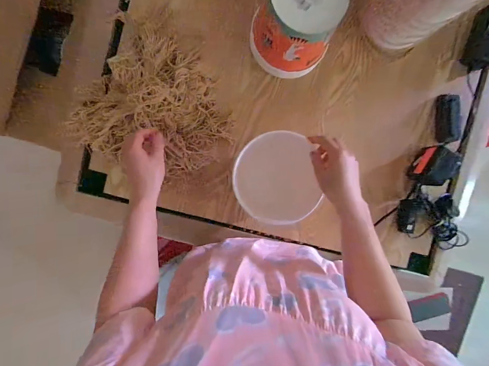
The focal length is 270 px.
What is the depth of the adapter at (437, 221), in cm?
63.0
